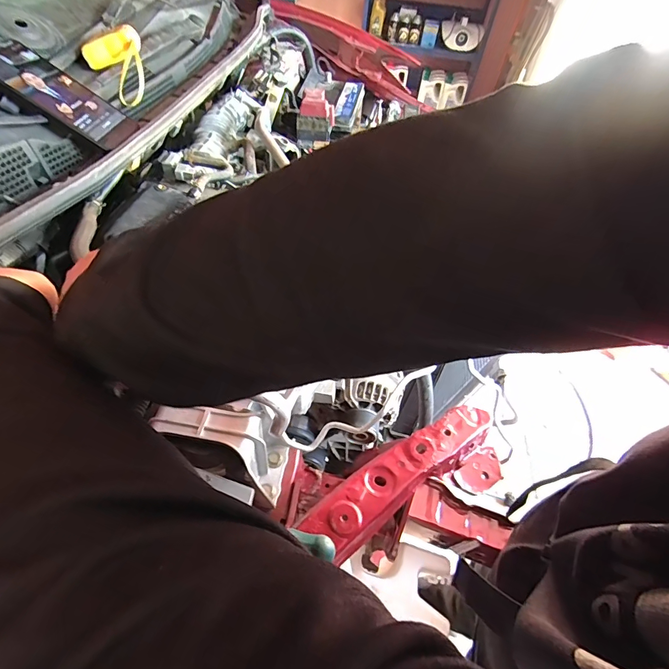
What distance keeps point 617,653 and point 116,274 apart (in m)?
0.316

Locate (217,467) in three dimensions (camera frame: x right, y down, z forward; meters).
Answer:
(-0.139, 0.157, 0.458)

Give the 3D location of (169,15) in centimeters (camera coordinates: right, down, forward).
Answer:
(-31.7, -61.3, 74.3)

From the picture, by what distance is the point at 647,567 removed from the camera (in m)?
0.214

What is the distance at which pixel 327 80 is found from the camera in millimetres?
987

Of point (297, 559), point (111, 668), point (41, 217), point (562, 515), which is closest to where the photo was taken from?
point (111, 668)

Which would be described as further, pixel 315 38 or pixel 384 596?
pixel 315 38

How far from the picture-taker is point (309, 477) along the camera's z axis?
59.7cm

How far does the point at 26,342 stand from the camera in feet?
0.752

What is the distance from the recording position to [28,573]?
114 mm

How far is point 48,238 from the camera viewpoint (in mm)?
451

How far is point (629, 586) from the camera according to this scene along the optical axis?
21.2cm

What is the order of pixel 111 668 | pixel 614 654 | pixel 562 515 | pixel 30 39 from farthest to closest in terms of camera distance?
pixel 30 39 → pixel 562 515 → pixel 614 654 → pixel 111 668

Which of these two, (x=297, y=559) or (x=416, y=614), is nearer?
(x=297, y=559)

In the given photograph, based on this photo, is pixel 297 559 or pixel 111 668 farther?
pixel 297 559

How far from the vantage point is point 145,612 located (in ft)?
0.358

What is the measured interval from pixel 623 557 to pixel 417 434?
0.233m

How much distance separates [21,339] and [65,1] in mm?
649

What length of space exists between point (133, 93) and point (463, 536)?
2.589ft

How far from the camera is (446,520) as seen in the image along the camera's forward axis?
59.7 cm

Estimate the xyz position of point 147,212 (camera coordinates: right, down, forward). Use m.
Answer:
(-0.238, -0.155, 0.492)

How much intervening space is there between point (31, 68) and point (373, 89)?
943mm

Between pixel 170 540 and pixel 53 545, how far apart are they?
3.5cm
